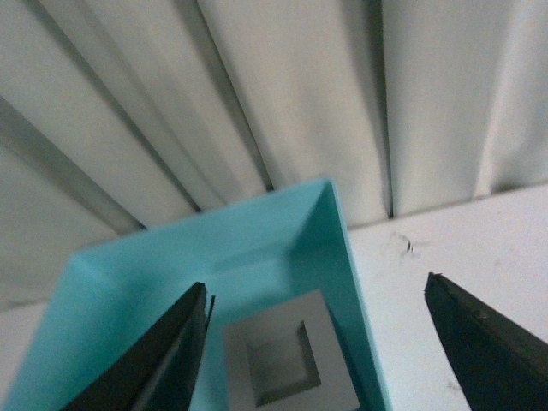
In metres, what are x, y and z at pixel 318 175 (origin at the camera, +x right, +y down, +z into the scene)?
(0.043, -0.034, 0.333)

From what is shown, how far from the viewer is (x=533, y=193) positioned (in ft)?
1.178

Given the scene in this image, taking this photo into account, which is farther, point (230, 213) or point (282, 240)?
point (282, 240)

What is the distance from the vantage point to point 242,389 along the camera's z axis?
0.253 metres

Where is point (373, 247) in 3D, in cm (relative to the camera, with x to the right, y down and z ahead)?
(11.2, 4.3, 38.4)

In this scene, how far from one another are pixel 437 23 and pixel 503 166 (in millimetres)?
203

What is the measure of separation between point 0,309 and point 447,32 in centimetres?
66.4

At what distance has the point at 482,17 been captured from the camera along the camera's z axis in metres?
0.213

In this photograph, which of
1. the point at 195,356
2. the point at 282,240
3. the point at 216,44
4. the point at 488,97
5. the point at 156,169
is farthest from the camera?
the point at 282,240

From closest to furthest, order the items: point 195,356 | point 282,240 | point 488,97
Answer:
point 195,356, point 488,97, point 282,240

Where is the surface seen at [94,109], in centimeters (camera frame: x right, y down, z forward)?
(-14.2, -7.9, 26.7)

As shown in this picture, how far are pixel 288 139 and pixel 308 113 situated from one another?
2.9 centimetres

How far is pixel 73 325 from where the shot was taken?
1.209 ft

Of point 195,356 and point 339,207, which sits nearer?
point 195,356

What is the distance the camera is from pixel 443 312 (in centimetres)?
9.1

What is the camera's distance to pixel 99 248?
0.383m

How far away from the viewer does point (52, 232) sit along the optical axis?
0.378 meters

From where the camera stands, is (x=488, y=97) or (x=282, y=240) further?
(x=282, y=240)

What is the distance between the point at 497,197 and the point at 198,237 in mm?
331

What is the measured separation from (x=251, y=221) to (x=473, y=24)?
0.807ft

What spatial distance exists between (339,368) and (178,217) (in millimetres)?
225

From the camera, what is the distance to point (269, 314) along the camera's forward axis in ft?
0.938

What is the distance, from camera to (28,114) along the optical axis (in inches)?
9.81
